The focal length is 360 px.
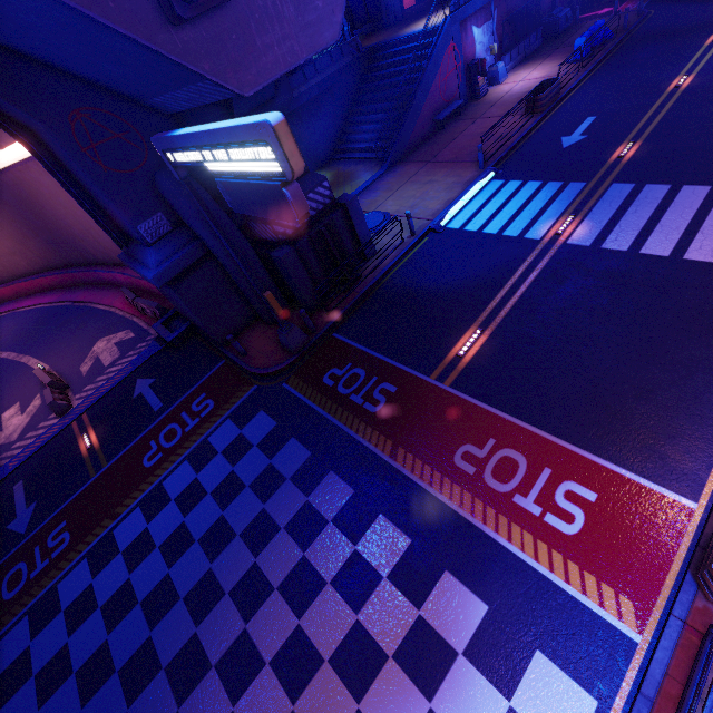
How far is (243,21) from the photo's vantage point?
7414 millimetres

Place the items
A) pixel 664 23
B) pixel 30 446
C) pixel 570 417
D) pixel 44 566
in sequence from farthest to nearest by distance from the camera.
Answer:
pixel 664 23 → pixel 30 446 → pixel 44 566 → pixel 570 417

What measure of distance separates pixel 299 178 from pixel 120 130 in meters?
5.39

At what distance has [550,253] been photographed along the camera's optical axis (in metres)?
12.1

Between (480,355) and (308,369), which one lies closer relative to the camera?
(480,355)

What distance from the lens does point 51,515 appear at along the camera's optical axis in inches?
476

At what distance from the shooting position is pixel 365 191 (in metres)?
20.0

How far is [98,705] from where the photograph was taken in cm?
778

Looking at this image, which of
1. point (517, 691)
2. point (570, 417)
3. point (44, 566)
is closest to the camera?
point (517, 691)

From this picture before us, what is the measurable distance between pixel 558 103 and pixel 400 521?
899 inches

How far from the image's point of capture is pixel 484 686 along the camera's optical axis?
5.96 m

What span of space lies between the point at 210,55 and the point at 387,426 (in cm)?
928

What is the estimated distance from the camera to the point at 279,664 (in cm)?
714

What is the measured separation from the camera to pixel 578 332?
9.72m

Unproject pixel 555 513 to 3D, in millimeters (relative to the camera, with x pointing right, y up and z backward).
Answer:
(4020, -3164, -7207)

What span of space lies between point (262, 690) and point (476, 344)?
31.1ft

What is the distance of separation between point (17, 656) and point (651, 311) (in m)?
18.7

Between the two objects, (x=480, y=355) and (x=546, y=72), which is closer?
(x=480, y=355)

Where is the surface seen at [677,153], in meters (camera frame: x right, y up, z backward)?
(11.89, 7.52, -13.19)

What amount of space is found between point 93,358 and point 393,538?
60.6 ft

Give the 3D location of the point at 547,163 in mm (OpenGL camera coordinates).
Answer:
(8466, 8565, -15797)

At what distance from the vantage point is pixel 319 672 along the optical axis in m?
6.84

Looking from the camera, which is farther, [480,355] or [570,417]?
[480,355]
